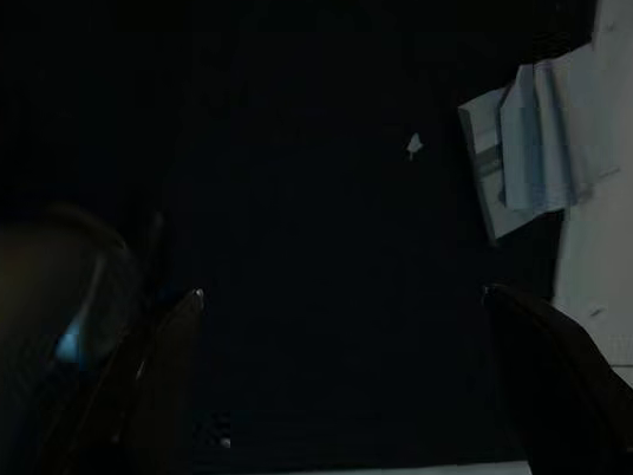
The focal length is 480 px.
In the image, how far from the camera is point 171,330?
0.09 metres

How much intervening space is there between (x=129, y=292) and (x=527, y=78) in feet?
1.83

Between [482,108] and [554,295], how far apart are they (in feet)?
0.98

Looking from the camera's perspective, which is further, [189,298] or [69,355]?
[69,355]

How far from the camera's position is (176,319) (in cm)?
9.2

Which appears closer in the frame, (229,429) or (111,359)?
(111,359)

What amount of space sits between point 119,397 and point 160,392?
0.01 m

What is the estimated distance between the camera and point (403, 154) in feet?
2.09

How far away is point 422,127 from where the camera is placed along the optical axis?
2.088 ft

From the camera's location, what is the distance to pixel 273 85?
595 millimetres

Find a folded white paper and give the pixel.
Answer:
(530,153)

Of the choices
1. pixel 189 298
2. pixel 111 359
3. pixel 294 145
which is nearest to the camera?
pixel 111 359

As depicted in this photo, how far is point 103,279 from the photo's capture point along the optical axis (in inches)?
10.98

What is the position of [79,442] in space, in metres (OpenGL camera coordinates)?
(-0.032, -0.028, -0.064)

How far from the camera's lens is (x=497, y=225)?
657 mm

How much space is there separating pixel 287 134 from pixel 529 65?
0.33 m

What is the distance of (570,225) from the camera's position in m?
0.70

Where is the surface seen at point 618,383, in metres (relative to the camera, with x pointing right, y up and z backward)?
(0.046, -0.022, -0.075)
